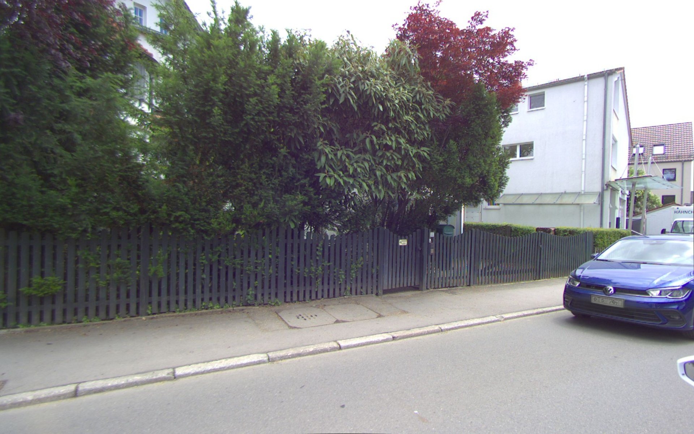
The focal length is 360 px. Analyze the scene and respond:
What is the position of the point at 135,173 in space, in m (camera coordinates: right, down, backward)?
(-2.94, -0.62, -4.88)

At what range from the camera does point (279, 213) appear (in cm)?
593

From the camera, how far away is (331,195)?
6.26 metres

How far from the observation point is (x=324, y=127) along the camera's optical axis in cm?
607

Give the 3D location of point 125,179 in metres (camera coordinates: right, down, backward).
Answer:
(-3.00, -0.51, -4.76)

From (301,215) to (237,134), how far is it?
1919mm

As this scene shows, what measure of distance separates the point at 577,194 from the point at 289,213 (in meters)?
18.0

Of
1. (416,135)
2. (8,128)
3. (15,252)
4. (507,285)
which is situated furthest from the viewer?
(507,285)

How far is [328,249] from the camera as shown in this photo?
265 inches

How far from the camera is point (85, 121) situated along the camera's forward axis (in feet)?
16.6

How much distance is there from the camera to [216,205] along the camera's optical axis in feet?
18.0

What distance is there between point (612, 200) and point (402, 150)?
19675 millimetres

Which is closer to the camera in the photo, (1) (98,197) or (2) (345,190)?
(1) (98,197)

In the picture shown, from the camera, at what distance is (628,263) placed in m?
5.72

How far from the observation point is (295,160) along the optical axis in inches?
229

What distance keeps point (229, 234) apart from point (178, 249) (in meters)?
0.80

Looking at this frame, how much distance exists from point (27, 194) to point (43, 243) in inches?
28.2

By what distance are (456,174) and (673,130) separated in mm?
48849

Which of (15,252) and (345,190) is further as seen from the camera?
(345,190)

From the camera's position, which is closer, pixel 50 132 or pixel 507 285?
pixel 50 132

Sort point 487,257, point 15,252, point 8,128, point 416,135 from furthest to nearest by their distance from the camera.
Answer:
point 487,257 → point 416,135 → point 15,252 → point 8,128

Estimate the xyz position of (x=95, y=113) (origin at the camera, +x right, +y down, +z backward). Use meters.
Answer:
(-3.11, -1.25, -4.36)

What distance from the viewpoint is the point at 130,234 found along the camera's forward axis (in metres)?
5.15
